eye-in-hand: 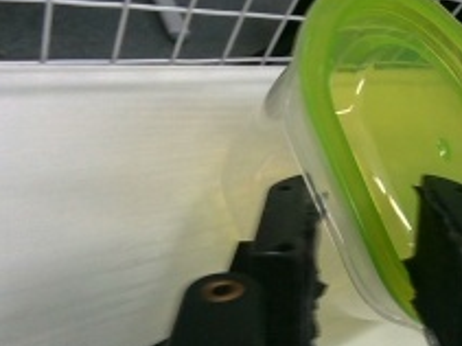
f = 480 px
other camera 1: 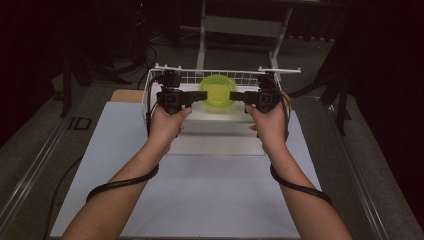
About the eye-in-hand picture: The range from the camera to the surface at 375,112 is 16.5 cm.
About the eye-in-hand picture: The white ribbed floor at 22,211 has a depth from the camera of 14.7 cm.
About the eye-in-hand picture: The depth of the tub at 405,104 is 16.8 cm.
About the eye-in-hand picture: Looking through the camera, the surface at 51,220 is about 14.8 cm away.
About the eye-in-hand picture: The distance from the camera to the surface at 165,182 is 17.0 cm.
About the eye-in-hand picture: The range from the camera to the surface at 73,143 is 16.7 cm.
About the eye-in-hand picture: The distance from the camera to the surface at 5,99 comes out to 16.7 cm.
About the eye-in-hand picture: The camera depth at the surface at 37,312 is 12.9 cm.
